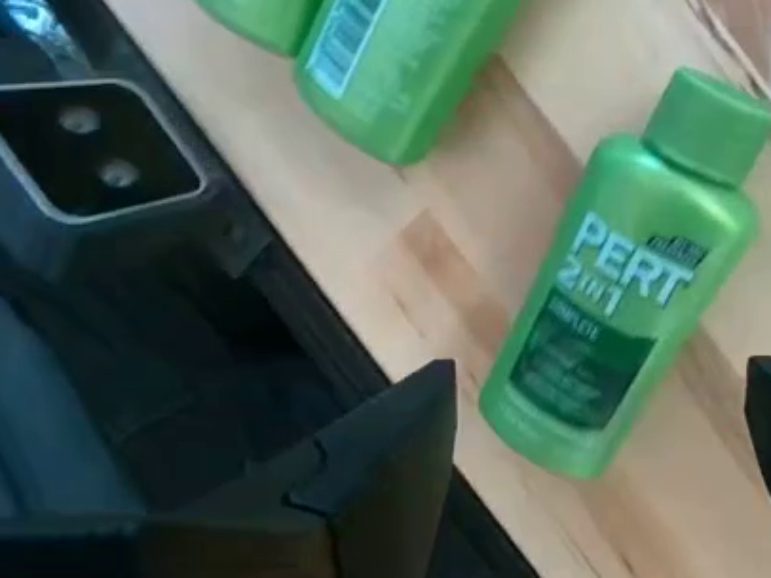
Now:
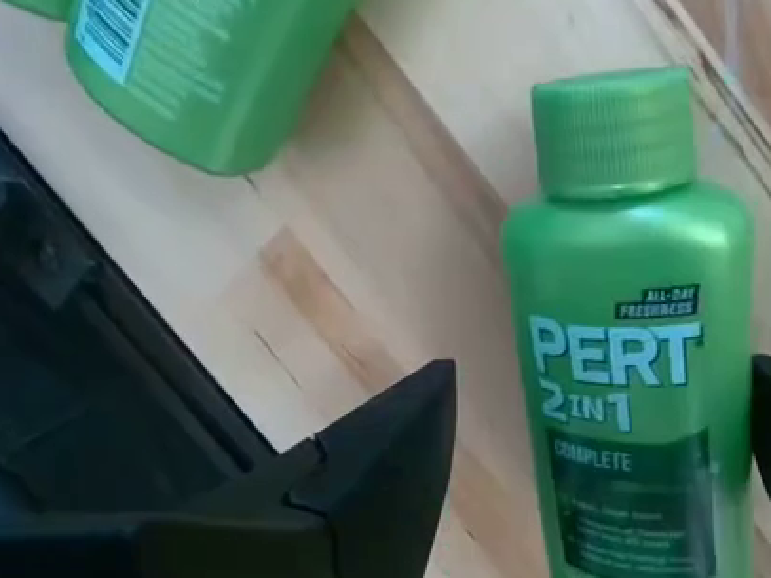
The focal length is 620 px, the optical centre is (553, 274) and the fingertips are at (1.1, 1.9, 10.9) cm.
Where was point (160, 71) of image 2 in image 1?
[366, 90]
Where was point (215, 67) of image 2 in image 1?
[404, 88]
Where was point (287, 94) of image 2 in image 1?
[446, 107]
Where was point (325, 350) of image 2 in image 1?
[446, 306]
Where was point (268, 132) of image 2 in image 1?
[429, 134]
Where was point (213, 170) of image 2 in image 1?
[390, 161]
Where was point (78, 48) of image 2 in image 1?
[307, 75]
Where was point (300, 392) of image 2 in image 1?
[420, 340]
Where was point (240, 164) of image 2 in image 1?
[408, 157]
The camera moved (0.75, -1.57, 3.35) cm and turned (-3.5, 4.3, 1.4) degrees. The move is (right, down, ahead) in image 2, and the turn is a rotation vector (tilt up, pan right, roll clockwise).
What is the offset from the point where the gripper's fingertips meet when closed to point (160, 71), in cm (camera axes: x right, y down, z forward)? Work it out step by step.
Same point in image 1: (366, 90)
Lens distortion: small
Without the rotation = (366, 90) rotated by (3.5, -4.3, -1.4) degrees = (304, 48)
Shift in x = 304 − 160 = 144 px
Pixels from centre = 304 − 553 = -249 px
Depth = (focal length × move right − pixels from centre × move ahead) / shift = (620 × 0.75 − (-249) × 3.35) / 144 = (465 − (-834.15)) / 144 = 1299.15 / 144 = 9.0 cm
Right of the camera = (x − centre x) × depth / focal length = (160 − 553) × 9.0 / 620 = -5.7 cm
Down from the camera = (y − centre y) × depth / focal length = (71 − 274) × 9.0 / 620 = -2.9 cm
From the fingertips = (right, down, depth) − fingertips = (-5.7, -2.9, 9.0) − (1.1, 1.9, 10.9) = (-6.8, -4.8, -1.9) cm
Between the fingers? no
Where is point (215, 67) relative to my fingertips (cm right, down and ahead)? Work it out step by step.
Same point in image 1: (404, 88)
Lens distortion: small
Without the rotation = (404, 88) rotated by (3.5, -4.3, -1.4) degrees = (345, 46)
Shift in x = 345 − 215 = 130 px
Pixels from centre = 345 − 553 = -208 px
Depth = (focal length × move right − pixels from centre × move ahead) / shift = (620 × 0.75 − (-208) × 3.35) / 130 = (465 − (-696.8)) / 130 = 1161.8 / 130 = 8.9 cm
Right of the camera = (x − centre x) × depth / focal length = (215 − 553) × 8.9 / 620 = -4.9 cm
Down from the camera = (y − centre y) × depth / focal length = (67 − 274) × 8.9 / 620 = -3.0 cm
From the fingertips = (right, down, depth) − fingertips = (-4.9, -3.0, 8.9) − (1.1, 1.9, 10.9) = (-6.0, -4.9, -2.0) cm
Between the fingers? no
